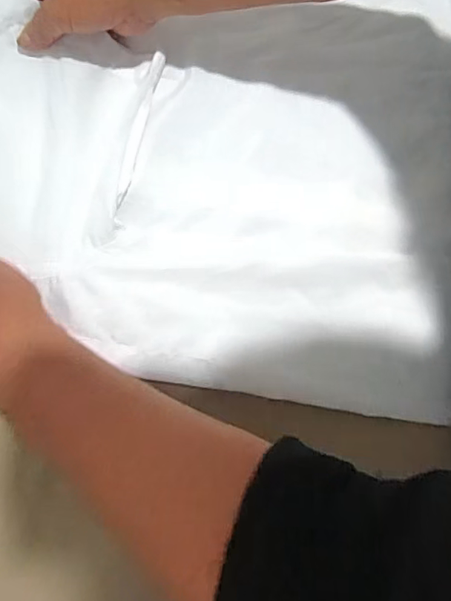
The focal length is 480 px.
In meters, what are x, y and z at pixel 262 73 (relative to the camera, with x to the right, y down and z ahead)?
(0.034, -0.210, 0.399)

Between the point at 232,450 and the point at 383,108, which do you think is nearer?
the point at 232,450

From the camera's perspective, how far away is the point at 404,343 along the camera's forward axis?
39.7cm

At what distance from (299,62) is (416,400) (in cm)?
30.0

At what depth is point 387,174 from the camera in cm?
39.7

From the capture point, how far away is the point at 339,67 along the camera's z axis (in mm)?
395

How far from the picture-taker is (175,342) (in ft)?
1.271

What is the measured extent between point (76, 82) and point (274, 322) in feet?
0.868

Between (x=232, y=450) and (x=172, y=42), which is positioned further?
(x=172, y=42)

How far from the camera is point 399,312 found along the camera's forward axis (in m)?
0.393

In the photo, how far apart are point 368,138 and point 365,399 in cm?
21.3

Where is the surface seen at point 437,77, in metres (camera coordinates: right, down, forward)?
(0.197, -0.207, 0.399)

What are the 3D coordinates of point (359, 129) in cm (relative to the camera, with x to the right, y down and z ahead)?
(11.9, -15.3, 39.4)

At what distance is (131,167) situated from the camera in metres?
0.394

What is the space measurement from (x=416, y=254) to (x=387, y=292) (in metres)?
0.040

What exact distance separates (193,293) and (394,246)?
16.8cm

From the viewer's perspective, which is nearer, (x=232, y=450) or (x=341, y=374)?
(x=232, y=450)

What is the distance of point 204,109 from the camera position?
0.401 metres

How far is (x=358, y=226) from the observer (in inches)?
15.46

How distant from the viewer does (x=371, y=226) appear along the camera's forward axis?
0.393 meters

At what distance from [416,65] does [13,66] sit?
36.2cm
